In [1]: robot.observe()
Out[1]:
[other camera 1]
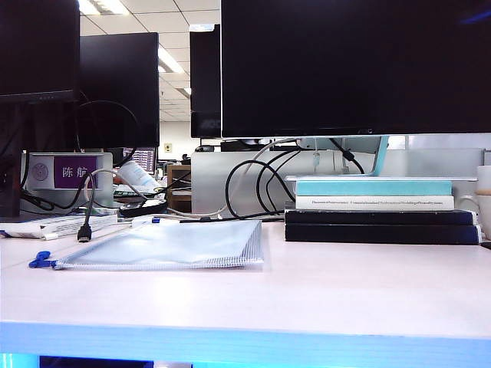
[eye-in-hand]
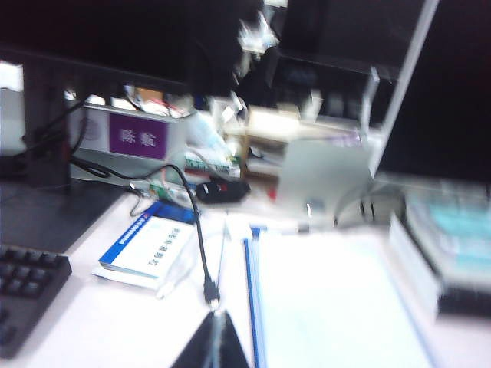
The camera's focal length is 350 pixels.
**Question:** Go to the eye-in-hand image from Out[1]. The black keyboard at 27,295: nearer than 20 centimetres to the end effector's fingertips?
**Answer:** no

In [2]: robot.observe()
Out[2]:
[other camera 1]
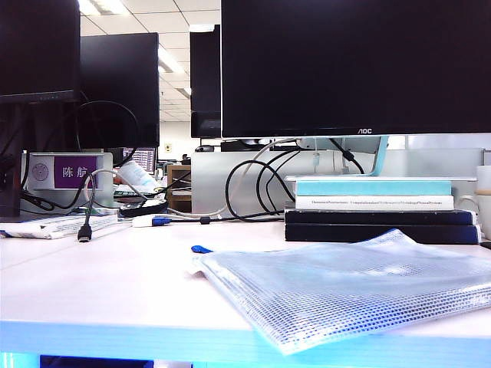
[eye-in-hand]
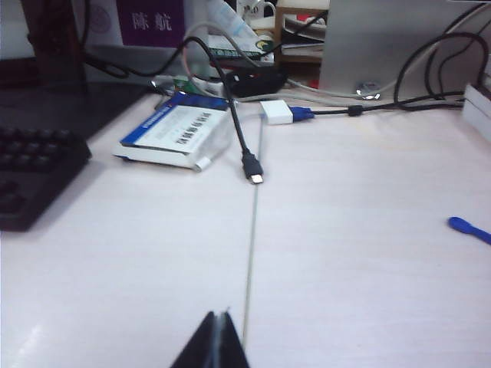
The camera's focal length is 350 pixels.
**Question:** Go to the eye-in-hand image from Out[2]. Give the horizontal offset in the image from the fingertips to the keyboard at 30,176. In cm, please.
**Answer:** 21.4 centimetres left, approximately.

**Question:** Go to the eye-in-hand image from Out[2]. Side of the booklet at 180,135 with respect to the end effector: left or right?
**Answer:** Left, judging by the image.

